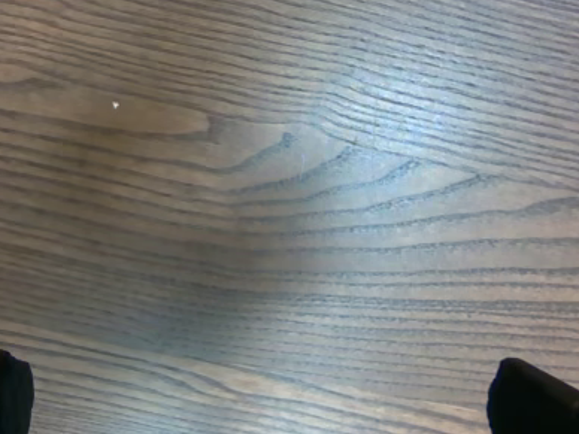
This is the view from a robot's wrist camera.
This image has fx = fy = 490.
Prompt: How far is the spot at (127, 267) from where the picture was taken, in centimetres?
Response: Somewhere near 23.6 cm.

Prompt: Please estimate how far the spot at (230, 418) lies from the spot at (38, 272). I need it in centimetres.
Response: 12.4 cm or so.

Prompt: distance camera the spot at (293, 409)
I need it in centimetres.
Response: It's roughly 25.5 cm from the lens.

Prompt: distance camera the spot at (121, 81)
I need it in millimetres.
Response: The spot at (121, 81) sits about 221 mm away.

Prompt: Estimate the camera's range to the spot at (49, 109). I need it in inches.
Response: It's about 8.7 in away.

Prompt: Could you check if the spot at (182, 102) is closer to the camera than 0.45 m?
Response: Yes.

